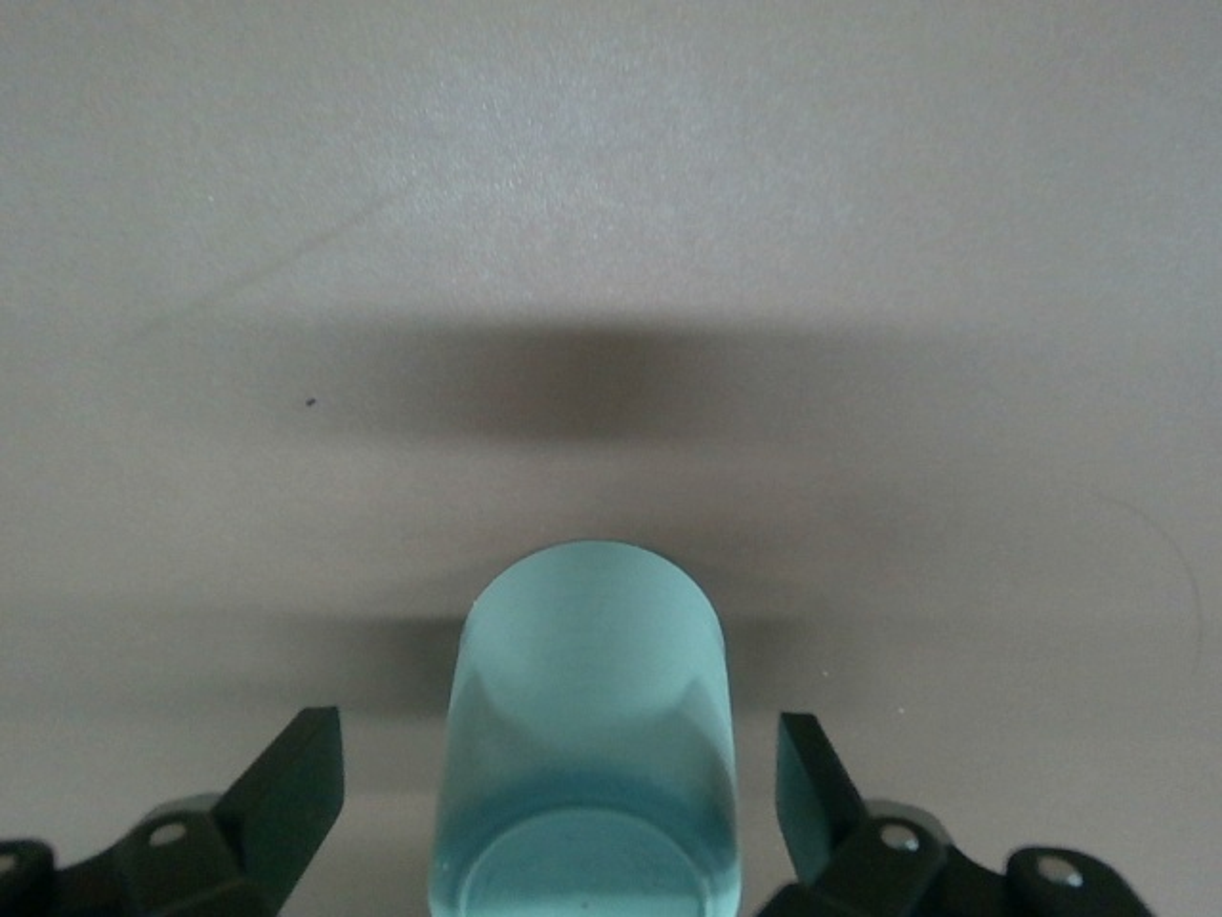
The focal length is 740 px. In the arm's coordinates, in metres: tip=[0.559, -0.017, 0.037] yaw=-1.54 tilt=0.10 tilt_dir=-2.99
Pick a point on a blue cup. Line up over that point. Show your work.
Blue cup: pixel (587, 807)
Where the gripper would land: (567, 730)
Error right in the picture ≈ 0.005 m
Error up in the picture ≈ 0.015 m, after correcting for the viewing angle (in raw pixels, the point is below the landing spot)
Picture right, in the arm's axes = (cos(yaw), sin(yaw)) = (cos(-1.54), sin(-1.54)) = (0.031, -1.000)
Picture up, in the arm's axes = (-sin(yaw), cos(yaw)) = (1.000, 0.031)
Move = error right × picture right + error up × picture up = 0.005 × (0.031, -1.000) + 0.015 × (1.000, 0.031) = (0.015, -0.005) m
Goal = tip + move = (0.559, -0.017) + (0.015, -0.005) = (0.574, -0.022) m
Length of the move = √(0.015² + (-0.005)²) = 0.016 m
Lined up to begin with (within 0.02 m)? 0.016 < 0.02, so yes
